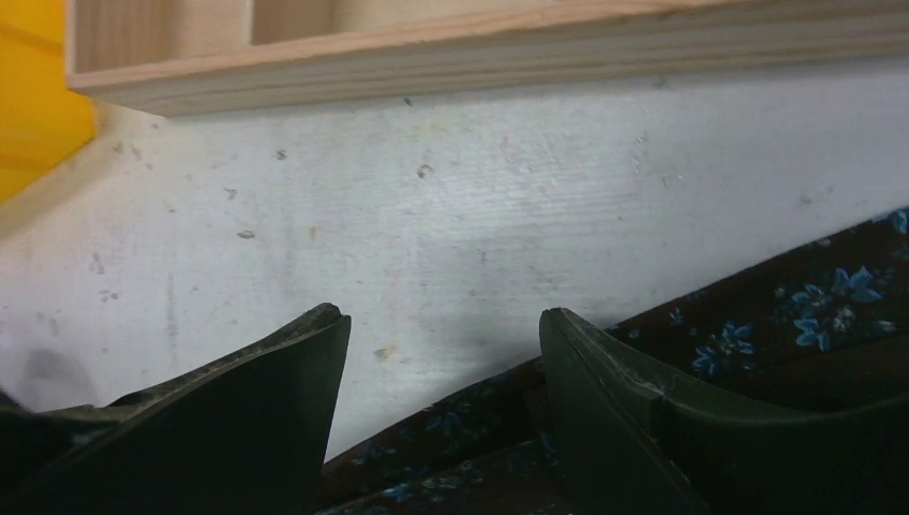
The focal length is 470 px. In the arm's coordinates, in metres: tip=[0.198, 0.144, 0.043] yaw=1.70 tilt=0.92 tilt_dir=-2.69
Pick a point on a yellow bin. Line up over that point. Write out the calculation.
Yellow bin: pixel (45, 113)
Spot straight below the gripper: (484, 300)
Offset right in the picture ≈ -0.238 m
Offset up in the picture ≈ 0.092 m
Picture right, in the arm's axes = (cos(yaw), sin(yaw)) = (cos(1.70), sin(1.70)) = (-0.129, 0.992)
Picture up, in the arm's axes = (-sin(yaw), cos(yaw)) = (-0.992, -0.129)
Move = offset right · picture right + offset up · picture up = -0.238 · (-0.129, 0.992) + 0.092 · (-0.992, -0.129) = (-0.061, -0.248) m
New position = tip + move = (0.198, 0.144) + (-0.061, -0.248) = (0.137, -0.104) m
Distance to move = √((-0.061)² + (-0.248)²) = 0.255 m
Lined up before moving (within 0.02 m)? 0.255 ≥ 0.02, so no
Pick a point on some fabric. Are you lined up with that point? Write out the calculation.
Fabric: pixel (790, 333)
Spot straight below the gripper: (484, 300)
Offset right in the picture ≈ 0.103 m
Offset up in the picture ≈ -0.005 m
Picture right, in the arm's axes = (cos(yaw), sin(yaw)) = (cos(1.70), sin(1.70)) = (-0.129, 0.992)
Picture up, in the arm's axes = (-sin(yaw), cos(yaw)) = (-0.992, -0.129)
Move = offset right · picture right + offset up · picture up = 0.103 · (-0.129, 0.992) + (-0.005) · (-0.992, -0.129) = (-0.008, 0.103) m
New position = tip + move = (0.198, 0.144) + (-0.008, 0.103) = (0.190, 0.247) m
Distance to move = √((-0.008)² + 0.103²) = 0.103 m
Lined up (within 0.02 m)? 0.103 ≥ 0.02, so no
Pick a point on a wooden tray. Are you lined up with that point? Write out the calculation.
Wooden tray: pixel (642, 34)
Spot straight below the gripper: (484, 300)
Offset right in the picture ≈ 0.059 m
Offset up in the picture ≈ 0.082 m
Picture right, in the arm's axes = (cos(yaw), sin(yaw)) = (cos(1.70), sin(1.70)) = (-0.129, 0.992)
Picture up, in the arm's axes = (-sin(yaw), cos(yaw)) = (-0.992, -0.129)
Move = offset right · picture right + offset up · picture up = 0.059 · (-0.129, 0.992) + 0.082 · (-0.992, -0.129) = (-0.089, 0.048) m
New position = tip + move = (0.198, 0.144) + (-0.089, 0.048) = (0.109, 0.192) m
Distance to move = √((-0.089)² + 0.048²) = 0.101 m
Lined up (within 0.02 m)? 0.101 ≥ 0.02, so no
